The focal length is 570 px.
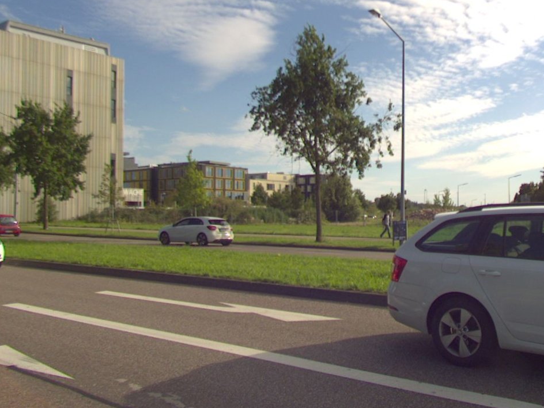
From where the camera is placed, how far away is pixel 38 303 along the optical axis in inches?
402

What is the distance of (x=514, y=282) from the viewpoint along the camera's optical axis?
4.65 meters

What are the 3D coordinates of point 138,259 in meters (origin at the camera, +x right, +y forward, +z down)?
(-3.52, 16.25, 1.46)

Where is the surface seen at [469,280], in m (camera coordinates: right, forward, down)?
(1.78, 5.00, 0.68)

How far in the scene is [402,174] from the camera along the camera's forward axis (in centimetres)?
2605

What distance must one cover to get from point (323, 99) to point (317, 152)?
9.68 ft

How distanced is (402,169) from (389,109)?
4.14 meters

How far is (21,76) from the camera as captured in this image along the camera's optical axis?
79180mm

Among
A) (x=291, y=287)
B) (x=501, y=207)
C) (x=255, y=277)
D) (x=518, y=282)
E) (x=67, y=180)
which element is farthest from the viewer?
(x=67, y=180)

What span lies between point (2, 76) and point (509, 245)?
81.8 metres

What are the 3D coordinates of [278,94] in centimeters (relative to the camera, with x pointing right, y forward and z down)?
(40, 2973, -547)

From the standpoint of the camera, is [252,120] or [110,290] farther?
[252,120]

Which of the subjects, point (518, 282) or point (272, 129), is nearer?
point (518, 282)

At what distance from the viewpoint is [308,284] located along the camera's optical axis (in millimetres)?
9770

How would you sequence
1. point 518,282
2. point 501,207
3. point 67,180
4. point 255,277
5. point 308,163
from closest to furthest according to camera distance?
point 518,282, point 501,207, point 255,277, point 308,163, point 67,180

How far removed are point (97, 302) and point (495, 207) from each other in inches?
282

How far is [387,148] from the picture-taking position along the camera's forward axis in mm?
29157

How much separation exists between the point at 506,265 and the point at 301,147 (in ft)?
86.7

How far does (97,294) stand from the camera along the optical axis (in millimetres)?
11163

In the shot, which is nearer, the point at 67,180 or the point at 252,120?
the point at 252,120

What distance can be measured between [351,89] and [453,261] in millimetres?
24417

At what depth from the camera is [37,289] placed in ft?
39.8

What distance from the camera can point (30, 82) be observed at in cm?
7991
